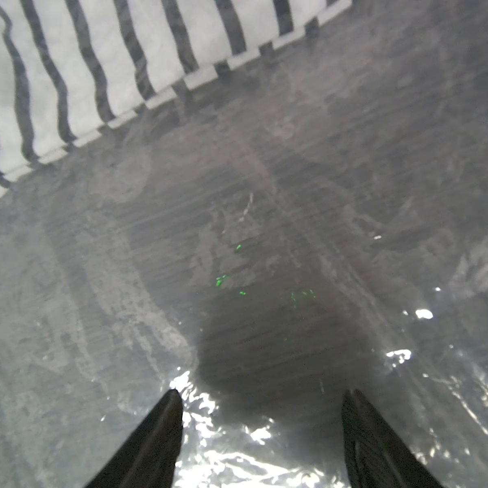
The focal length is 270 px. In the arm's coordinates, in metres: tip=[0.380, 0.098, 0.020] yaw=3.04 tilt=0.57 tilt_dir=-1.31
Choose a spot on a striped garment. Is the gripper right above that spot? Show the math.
Striped garment: pixel (20, 84)
Spot straight below the gripper: (275, 396)
Offset right in the picture ≈ -0.112 m
Offset up in the picture ≈ 0.117 m
Picture right, in the arm's axes = (cos(yaw), sin(yaw)) = (cos(3.04), sin(3.04)) = (-0.995, 0.101)
Picture up, in the arm's axes = (-sin(yaw), cos(yaw)) = (-0.101, -0.995)
Move = offset right * picture right + offset up * picture up = -0.112 * (-0.995, 0.101) + 0.117 * (-0.101, -0.995) = (0.100, -0.128) m
New position = tip + move = (0.380, 0.098) + (0.100, -0.128) = (0.480, -0.030) m
Distance to move = sqrt(0.100^2 + (-0.128)^2) = 0.162 m
Lined up (within 0.02 m)? 0.162 >= 0.02, so no
